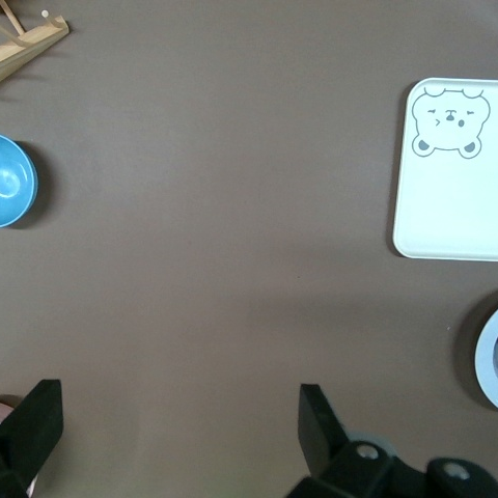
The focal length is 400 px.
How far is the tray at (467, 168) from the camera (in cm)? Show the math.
Real span ≈ 26.6 cm
Edge pixels: (463, 258), (470, 80)
Span in the image = √((470 - 463)² + (258 - 80)²) = 178 px
Distance = focal length · real span / span in the image = 400 · 26.6 / 178 = 59.8 cm
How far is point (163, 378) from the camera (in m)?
0.662
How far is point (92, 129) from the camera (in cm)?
61.0
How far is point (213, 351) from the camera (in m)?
0.654
